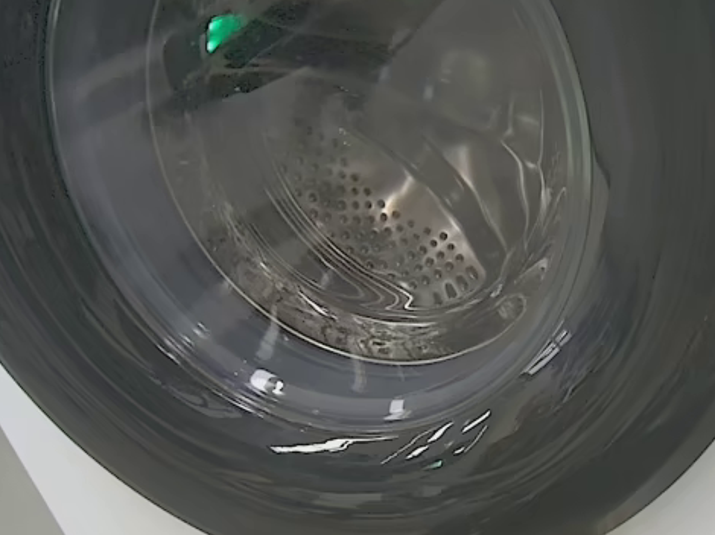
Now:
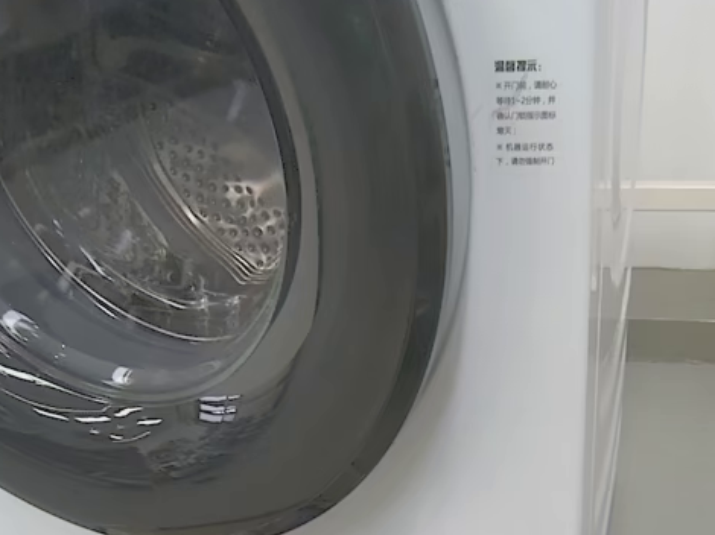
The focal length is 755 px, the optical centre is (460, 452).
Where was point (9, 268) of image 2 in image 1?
[213, 304]
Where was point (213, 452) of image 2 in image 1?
[478, 476]
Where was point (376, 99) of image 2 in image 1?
out of view
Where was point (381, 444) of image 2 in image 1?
[692, 446]
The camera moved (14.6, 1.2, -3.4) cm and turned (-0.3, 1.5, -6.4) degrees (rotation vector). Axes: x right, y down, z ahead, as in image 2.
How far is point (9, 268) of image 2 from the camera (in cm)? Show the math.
Match in image 1: (213, 304)
Lens distortion: small
With the camera's turn undone = (213, 304) rotated by (0.3, -1.5, 6.4) degrees = (209, 271)
Shift in x = 209 − 9 = 200 px
Pixels from centre = 209 − 460 = -251 px
Depth = (focal length × move right − pixels from centre × move ahead) / shift = (755 × 14.6 − (-251) × (-3.4)) / 200 = (11023 − 853.4) / 200 = 10169.6 / 200 = 50.8 cm
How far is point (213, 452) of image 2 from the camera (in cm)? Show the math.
Match in image 1: (478, 476)
Lens distortion: small
With the camera's turn undone = (478, 476) rotated by (0.3, -1.5, 6.4) degrees = (456, 473)
Shift in x = 456 − 213 = 243 px
Pixels from centre = 456 − 460 = -4 px
Depth = (focal length × move right − pixels from centre × move ahead) / shift = (755 × 14.6 − (-4) × (-3.4)) / 243 = (11023 − 13.6) / 243 = 11009.4 / 243 = 45.3 cm
